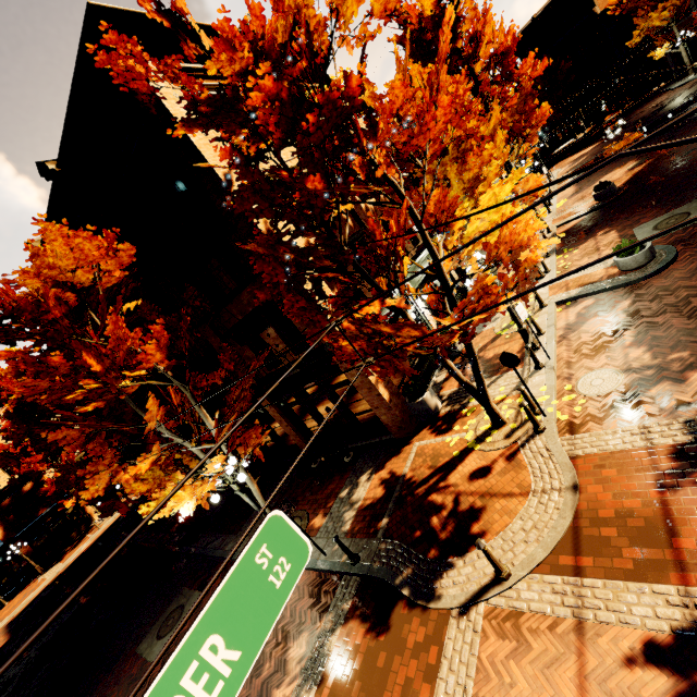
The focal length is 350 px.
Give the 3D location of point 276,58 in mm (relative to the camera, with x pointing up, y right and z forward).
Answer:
(4958, -1237, 5953)

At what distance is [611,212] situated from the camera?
666 inches

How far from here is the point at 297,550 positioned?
252 cm

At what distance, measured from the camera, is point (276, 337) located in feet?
40.8

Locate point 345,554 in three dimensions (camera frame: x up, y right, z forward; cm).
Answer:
(-530, -7, 895)

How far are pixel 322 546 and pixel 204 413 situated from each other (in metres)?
5.04

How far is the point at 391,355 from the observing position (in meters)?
8.00

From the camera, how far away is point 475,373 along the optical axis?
881 cm

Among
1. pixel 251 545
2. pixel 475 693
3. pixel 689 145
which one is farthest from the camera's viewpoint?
pixel 689 145

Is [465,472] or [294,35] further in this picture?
[465,472]

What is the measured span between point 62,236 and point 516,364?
32.8 ft

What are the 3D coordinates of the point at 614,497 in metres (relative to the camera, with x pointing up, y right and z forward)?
(-2.62, 4.69, 6.13)

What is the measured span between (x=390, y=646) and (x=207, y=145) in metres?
12.4

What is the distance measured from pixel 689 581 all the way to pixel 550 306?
981 cm

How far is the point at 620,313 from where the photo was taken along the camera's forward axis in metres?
10.2

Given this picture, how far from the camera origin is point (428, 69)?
14.6 meters

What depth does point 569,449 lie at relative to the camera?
7.52 m

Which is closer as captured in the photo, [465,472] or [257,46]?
[257,46]

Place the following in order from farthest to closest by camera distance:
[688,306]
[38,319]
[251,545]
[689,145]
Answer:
[689,145] > [688,306] > [38,319] > [251,545]

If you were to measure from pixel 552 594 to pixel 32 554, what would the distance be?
4352cm

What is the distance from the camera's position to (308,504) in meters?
12.1

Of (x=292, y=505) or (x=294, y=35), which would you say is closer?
(x=294, y=35)

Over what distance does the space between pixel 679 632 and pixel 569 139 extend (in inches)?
2255
